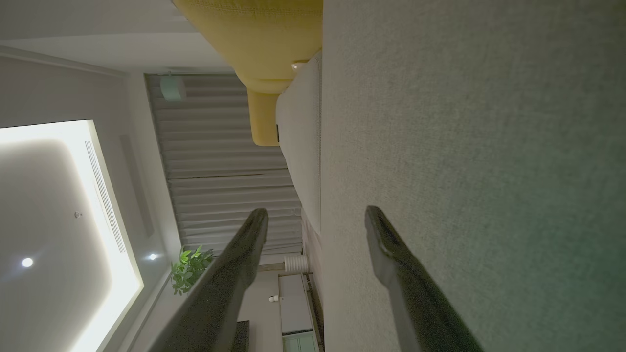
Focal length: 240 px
Can you tell how far the spot at <176, 63> is from the camera (mm)? Return JSON.
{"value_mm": 2592}
Which is the more distant of the spot at <113, 55> and the spot at <487, 170>? Return JSON.
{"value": "spot at <113, 55>"}
Which of the spot at <513, 43> and the spot at <100, 256> is at the front, depth-wise? Return JSON.
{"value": "spot at <513, 43>"}
Please compute the straight-line distance between the spot at <534, 102> and the spot at <538, 315>. Use mm. Return JSON.
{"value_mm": 83}
what's the real distance the spot at <100, 256> to the spot at <487, 170>
Use mm. Return JSON.
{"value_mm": 3654}
Give me the range from the camera to the spot at <534, 102>. Use mm. Return JSON.
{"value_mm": 86}
